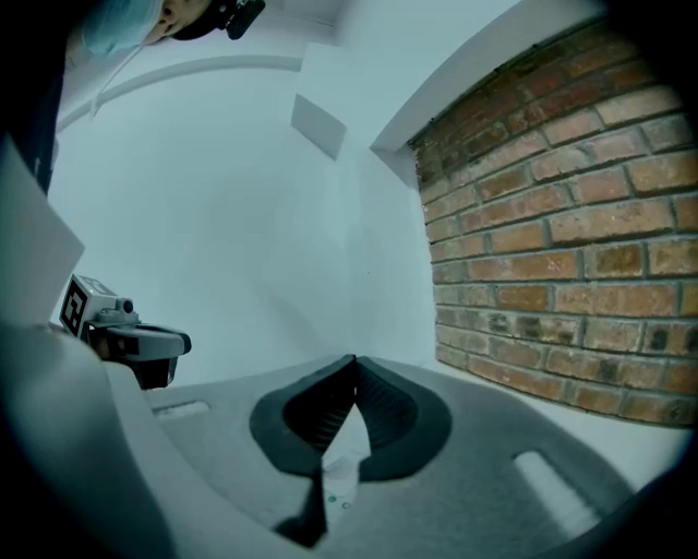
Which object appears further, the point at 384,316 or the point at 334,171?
the point at 334,171

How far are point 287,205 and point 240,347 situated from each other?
461mm

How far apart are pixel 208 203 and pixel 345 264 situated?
19.01 inches

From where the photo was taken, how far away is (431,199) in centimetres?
42.7

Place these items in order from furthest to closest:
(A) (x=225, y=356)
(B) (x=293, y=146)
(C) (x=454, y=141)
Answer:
(B) (x=293, y=146), (A) (x=225, y=356), (C) (x=454, y=141)

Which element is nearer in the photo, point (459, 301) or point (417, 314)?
point (459, 301)

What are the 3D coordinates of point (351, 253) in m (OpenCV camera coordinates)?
(0.003, -0.068, 0.484)

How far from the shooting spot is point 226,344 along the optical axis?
402mm

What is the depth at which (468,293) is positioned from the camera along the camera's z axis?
354mm

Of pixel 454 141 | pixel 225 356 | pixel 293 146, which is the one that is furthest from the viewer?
pixel 293 146

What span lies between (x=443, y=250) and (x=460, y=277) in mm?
89

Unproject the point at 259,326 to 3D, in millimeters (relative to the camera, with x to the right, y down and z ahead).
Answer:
(-272, 149, 441)

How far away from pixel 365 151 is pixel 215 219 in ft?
1.641

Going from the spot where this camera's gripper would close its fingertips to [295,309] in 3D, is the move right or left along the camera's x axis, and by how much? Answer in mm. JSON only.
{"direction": "left", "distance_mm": 162}

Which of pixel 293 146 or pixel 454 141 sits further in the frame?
pixel 293 146

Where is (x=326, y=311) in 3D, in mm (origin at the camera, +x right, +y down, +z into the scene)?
(-77, 112, 515)

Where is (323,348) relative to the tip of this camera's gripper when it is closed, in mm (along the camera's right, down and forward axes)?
(-81, 180, 398)

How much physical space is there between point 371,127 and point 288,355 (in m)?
0.738

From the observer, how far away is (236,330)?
41.6cm

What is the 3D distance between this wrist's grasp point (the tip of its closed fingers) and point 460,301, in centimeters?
39.5

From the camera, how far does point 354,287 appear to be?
0.486m

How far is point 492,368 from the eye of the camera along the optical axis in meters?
0.287

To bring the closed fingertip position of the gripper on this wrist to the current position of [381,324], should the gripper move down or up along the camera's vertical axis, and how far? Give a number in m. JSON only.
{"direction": "down", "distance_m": 0.072}

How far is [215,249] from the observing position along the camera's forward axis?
403 mm

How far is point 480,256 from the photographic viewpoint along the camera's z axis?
1.044 ft

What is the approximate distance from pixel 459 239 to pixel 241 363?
0.702 meters

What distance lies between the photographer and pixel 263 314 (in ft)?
1.468
